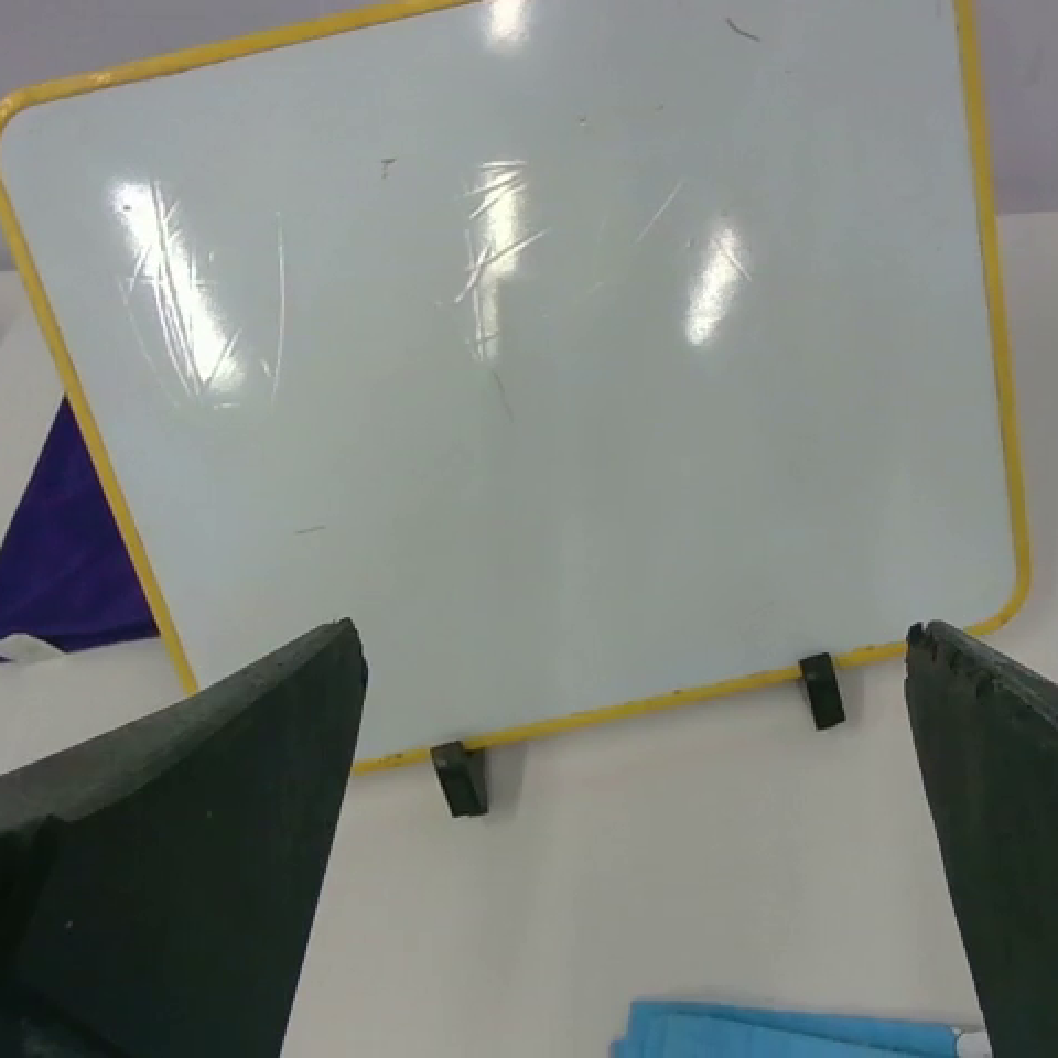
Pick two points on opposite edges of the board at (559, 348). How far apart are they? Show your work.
Physical size: about 34.6 cm
Endpoints: (91, 447), (995, 257)
Size in pixels = sqrt((995 - 91)^2 + (447 - 257)^2) = 924 px
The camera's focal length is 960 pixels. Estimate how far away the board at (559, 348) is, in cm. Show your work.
Depth = focal length * physical size / size in pixels = 960 * 34.6 / 924 = 35.9 cm
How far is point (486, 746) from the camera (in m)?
0.401
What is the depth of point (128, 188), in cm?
33.0
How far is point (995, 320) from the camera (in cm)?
36.1
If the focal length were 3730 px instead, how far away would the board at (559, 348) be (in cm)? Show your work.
Depth = focal length * physical size / size in pixels = 3730 * 34.6 / 924 = 139.7 cm
